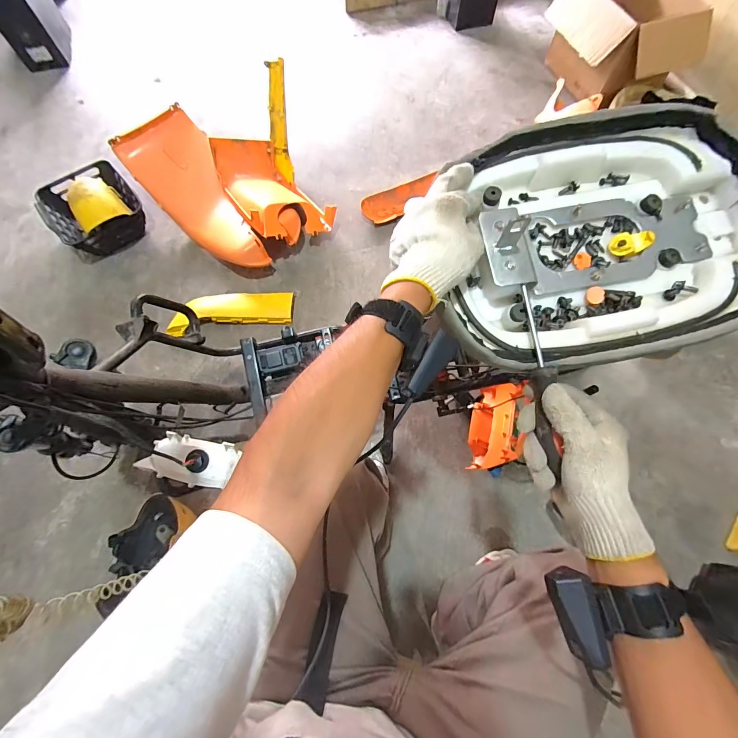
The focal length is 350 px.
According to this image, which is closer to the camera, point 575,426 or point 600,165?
point 575,426

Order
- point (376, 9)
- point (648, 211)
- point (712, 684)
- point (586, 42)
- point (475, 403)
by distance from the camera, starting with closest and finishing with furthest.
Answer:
point (712, 684) < point (648, 211) < point (475, 403) < point (586, 42) < point (376, 9)

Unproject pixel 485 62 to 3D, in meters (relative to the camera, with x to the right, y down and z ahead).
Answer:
(0.526, -1.387, 1.601)

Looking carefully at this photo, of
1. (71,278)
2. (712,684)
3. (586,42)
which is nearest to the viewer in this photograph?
(712,684)

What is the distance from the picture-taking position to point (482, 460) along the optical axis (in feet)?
2.957

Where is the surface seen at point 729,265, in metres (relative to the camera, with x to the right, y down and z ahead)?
(0.384, -0.110, 0.376)

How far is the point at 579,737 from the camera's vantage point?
1.262ft

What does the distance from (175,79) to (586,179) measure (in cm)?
186.7

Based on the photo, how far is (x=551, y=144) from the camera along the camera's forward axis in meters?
0.408

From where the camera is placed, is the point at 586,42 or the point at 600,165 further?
the point at 586,42

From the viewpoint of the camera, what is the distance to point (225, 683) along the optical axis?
0.176 metres

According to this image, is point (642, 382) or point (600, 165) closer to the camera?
point (600, 165)

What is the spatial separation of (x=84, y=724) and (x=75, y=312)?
1.273 meters

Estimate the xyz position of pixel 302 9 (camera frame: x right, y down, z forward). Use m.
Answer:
(-0.336, -1.809, 1.776)

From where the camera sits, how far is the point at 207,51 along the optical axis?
1627mm

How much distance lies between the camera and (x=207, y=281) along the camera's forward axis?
1148 millimetres

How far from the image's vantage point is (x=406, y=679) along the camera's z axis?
43.3 centimetres

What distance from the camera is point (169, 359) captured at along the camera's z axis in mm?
1119

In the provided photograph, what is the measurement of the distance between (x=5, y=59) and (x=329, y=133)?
1.450 meters

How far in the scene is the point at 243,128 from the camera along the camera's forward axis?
4.975 ft

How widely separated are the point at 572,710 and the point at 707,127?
66.3cm

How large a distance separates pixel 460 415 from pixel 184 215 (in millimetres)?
1140

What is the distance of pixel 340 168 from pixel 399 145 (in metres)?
0.264
